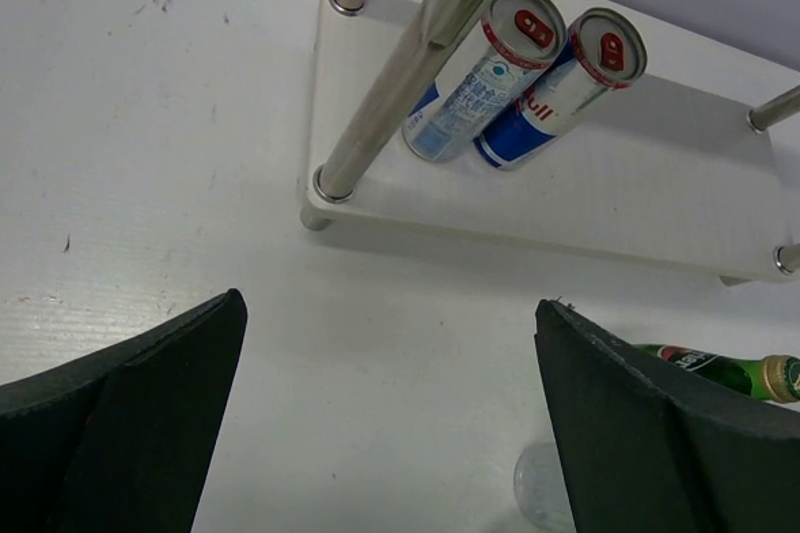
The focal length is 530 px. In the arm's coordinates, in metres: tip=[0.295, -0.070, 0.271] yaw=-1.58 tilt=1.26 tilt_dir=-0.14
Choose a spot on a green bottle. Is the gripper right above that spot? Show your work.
Green bottle: pixel (781, 378)
Where the gripper would land: (262, 386)
Error right in the image ≈ 0.273 m
Error up in the image ≈ 0.003 m
Image right, in the arm's axes = (cos(yaw), sin(yaw)) = (cos(-1.58), sin(-1.58)) = (-0.009, -1.000)
Image up, in the arm's axes = (-sin(yaw), cos(yaw)) = (1.000, -0.009)
Move = error right × image right + error up × image up = 0.273 × (-0.009, -1.000) + 0.003 × (1.000, -0.009) = (0.001, -0.273) m
Target = tip + move = (0.295, -0.070) + (0.001, -0.273) = (0.296, -0.343) m
Length of the move = √(0.001² + (-0.273)²) = 0.273 m
Lined up (within 0.02 m)? 0.273 ≥ 0.02, so no
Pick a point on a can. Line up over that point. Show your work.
Can: pixel (518, 38)
Where the gripper would land: (262, 386)
Error right in the image ≈ 0.091 m
Error up in the image ≈ 0.174 m
Image right, in the arm's axes = (cos(yaw), sin(yaw)) = (cos(-1.58), sin(-1.58)) = (-0.009, -1.000)
Image up, in the arm's axes = (-sin(yaw), cos(yaw)) = (1.000, -0.009)
Move = error right × image right + error up × image up = 0.091 × (-0.009, -1.000) + 0.174 × (1.000, -0.009) = (0.173, -0.093) m
Target = tip + move = (0.295, -0.070) + (0.173, -0.093) = (0.468, -0.163) m
Length of the move = √(0.173² + (-0.093)²) = 0.196 m
Lined up before moving (within 0.02 m)? 0.196 ≥ 0.02, so no
